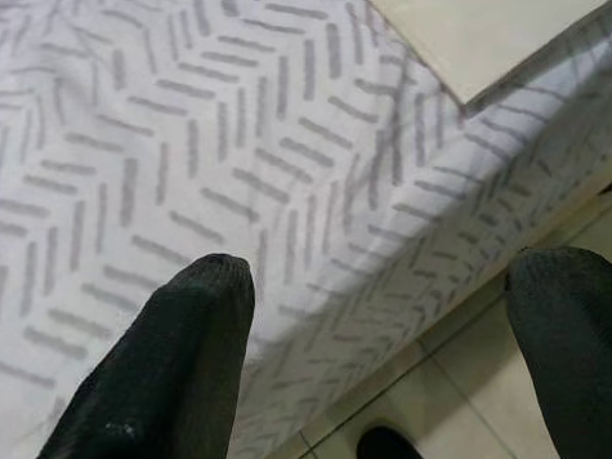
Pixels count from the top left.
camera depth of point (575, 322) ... 7.4 centimeters
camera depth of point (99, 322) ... 23.5 centimeters
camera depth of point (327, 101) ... 25.4 centimeters
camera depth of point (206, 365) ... 7.2 centimeters
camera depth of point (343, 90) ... 25.4 centimeters
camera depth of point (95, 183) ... 25.5 centimeters
